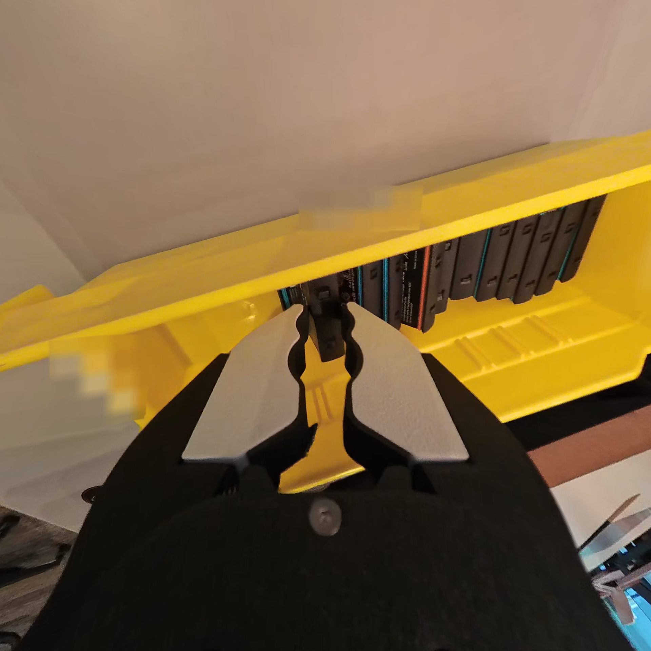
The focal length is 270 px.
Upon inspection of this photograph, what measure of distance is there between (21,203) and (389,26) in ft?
0.61

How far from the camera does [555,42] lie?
137mm

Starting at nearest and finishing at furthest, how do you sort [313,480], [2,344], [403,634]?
[403,634] < [2,344] < [313,480]

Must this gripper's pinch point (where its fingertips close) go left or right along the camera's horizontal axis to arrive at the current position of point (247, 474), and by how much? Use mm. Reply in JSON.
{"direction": "left", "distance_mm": 17}

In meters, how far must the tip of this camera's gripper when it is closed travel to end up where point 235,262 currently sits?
0.07

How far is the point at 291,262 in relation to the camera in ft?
0.23

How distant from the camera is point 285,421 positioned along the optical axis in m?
0.07

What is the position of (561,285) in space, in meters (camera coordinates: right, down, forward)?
(0.158, -0.027, 0.183)

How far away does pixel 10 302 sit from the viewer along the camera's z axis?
0.10m

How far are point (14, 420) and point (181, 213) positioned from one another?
197 mm

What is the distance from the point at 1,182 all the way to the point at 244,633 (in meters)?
0.19

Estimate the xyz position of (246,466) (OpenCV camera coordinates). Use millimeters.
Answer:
(-18, 32, 63)

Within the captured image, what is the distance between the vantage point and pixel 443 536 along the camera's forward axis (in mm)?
47

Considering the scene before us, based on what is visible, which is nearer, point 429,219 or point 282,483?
point 429,219

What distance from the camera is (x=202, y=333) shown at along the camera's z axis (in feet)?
0.60

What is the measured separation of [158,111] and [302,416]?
14.5cm

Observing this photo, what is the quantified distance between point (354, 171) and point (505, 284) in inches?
4.36

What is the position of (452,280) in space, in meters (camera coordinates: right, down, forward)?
(0.072, -0.025, 0.155)

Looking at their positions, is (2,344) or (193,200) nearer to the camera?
(2,344)

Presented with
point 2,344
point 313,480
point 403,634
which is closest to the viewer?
point 403,634

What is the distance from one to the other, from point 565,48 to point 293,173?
15.2cm

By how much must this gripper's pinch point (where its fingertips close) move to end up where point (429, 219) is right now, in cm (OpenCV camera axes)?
(2.9, -2.2, -6.7)

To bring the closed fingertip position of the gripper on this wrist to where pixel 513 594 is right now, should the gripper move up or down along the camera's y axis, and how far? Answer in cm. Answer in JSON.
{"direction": "down", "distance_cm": 4.9}

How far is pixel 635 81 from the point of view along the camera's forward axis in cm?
15.5

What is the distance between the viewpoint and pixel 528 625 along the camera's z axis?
0.126 feet

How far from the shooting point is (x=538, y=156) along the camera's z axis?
131mm

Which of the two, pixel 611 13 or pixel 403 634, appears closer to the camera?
pixel 403 634
